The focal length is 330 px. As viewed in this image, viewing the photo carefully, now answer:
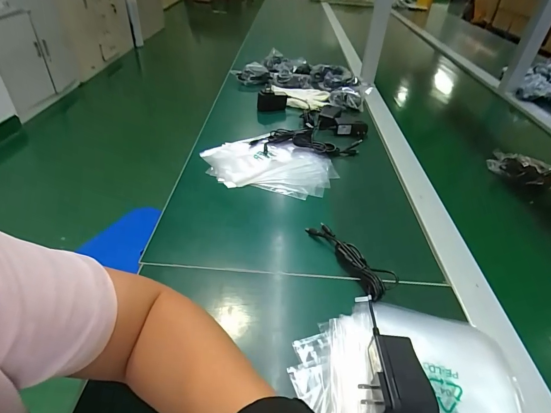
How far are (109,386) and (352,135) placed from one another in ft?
2.07

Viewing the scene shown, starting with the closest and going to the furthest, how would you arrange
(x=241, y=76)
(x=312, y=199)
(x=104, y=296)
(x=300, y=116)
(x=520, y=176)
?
(x=104, y=296)
(x=312, y=199)
(x=520, y=176)
(x=300, y=116)
(x=241, y=76)

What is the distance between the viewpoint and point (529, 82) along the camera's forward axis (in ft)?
3.43

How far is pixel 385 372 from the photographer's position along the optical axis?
0.30m

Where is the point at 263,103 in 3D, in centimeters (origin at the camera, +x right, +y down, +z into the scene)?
(-2.9, -25.0, 80.3)

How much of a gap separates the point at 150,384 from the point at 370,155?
1.785 feet

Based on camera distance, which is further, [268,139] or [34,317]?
[268,139]

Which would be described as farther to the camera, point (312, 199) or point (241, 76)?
point (241, 76)

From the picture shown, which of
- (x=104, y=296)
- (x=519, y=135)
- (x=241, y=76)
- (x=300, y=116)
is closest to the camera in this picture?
(x=104, y=296)

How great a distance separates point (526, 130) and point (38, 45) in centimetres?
268.2

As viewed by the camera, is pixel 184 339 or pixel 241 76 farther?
pixel 241 76

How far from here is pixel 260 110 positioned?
32.12 inches

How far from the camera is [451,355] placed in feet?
1.09

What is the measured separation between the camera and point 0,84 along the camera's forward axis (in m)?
1.87

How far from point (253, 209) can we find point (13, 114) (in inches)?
83.11

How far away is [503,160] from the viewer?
2.137 feet

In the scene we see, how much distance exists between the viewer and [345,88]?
870mm

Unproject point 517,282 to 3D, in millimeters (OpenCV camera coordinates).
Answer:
(626, 198, 860)

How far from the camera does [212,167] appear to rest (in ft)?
1.97

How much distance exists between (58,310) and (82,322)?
0.057 feet

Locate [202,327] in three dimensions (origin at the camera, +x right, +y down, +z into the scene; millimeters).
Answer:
(-61, 101, 277)

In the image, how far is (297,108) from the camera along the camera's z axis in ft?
2.71

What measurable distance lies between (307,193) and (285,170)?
0.07 meters
